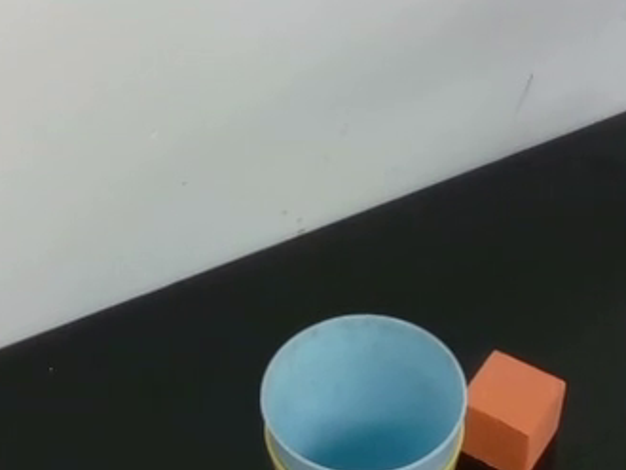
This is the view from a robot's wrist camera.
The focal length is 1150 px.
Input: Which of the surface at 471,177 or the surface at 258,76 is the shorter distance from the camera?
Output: the surface at 258,76
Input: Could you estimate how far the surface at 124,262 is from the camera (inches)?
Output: 24.4 inches
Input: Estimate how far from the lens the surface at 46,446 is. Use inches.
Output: 22.2 inches
